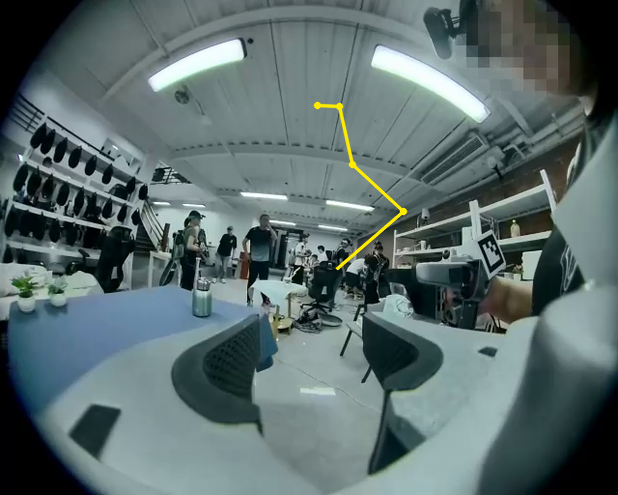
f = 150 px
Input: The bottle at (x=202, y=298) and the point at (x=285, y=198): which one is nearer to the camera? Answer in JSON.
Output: {"value": "bottle at (x=202, y=298)"}
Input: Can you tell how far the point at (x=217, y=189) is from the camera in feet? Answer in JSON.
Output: {"value_ft": 13.1}
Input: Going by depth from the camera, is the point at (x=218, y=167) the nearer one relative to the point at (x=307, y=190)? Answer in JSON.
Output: {"value": true}
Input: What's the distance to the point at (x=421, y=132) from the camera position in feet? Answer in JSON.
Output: {"value_ft": 4.6}
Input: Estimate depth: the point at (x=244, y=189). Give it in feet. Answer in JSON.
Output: {"value_ft": 13.0}
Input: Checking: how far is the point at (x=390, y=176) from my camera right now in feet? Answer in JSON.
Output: {"value_ft": 8.4}
